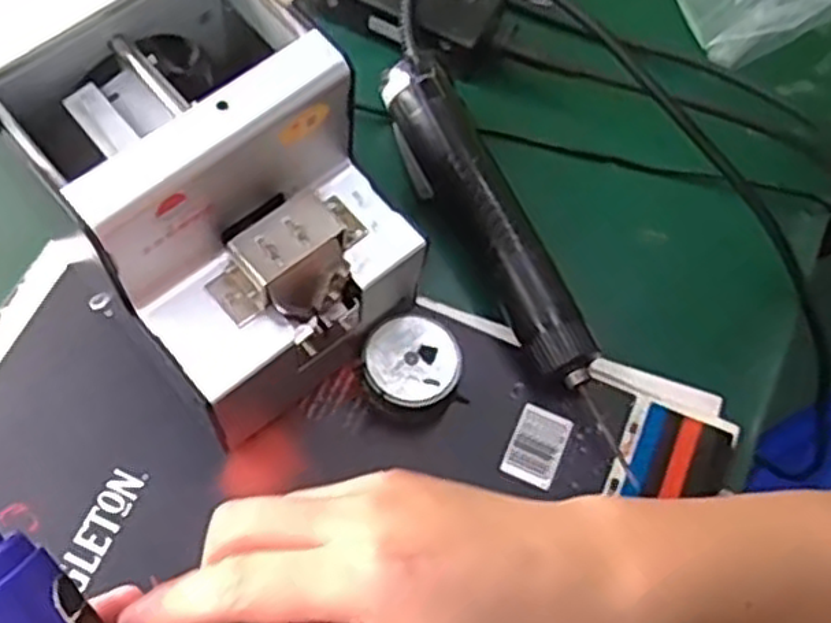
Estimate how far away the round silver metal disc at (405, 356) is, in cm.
43.3
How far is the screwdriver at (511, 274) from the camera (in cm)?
45.1
